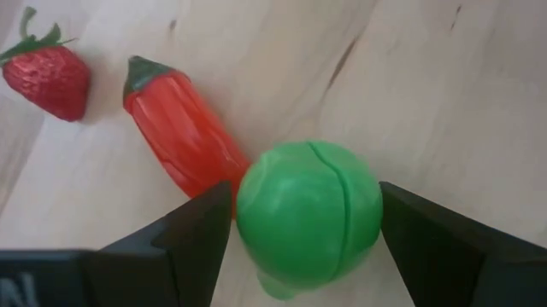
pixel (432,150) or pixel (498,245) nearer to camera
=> pixel (498,245)
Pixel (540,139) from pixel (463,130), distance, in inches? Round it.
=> 1
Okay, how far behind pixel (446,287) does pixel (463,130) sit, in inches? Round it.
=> 2
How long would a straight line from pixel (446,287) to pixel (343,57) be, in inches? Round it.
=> 4
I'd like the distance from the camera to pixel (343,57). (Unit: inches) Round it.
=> 5
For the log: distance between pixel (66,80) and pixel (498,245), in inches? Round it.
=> 7
